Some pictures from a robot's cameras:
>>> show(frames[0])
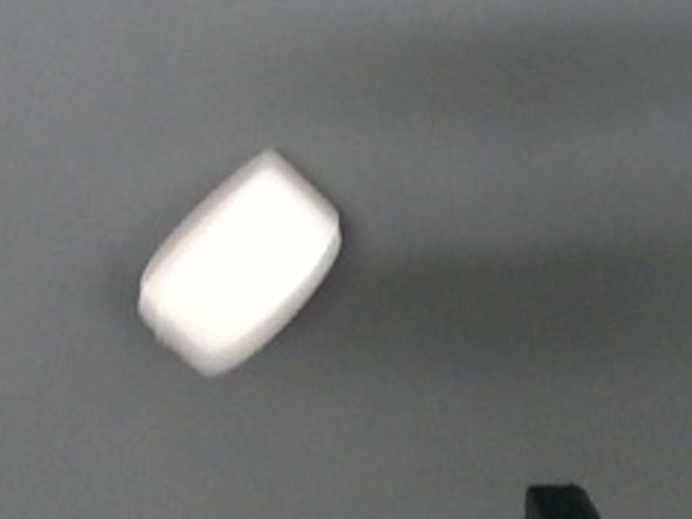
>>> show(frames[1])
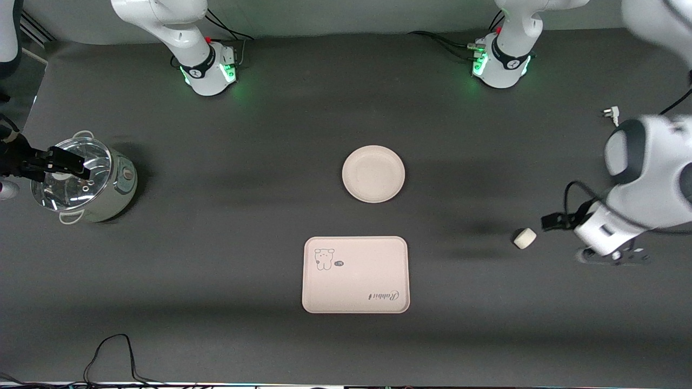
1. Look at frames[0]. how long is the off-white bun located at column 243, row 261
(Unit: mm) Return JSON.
{"answer_mm": 69}
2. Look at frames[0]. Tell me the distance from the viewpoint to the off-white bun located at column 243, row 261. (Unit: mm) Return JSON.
{"answer_mm": 349}
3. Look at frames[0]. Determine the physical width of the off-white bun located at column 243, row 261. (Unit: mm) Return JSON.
{"answer_mm": 47}
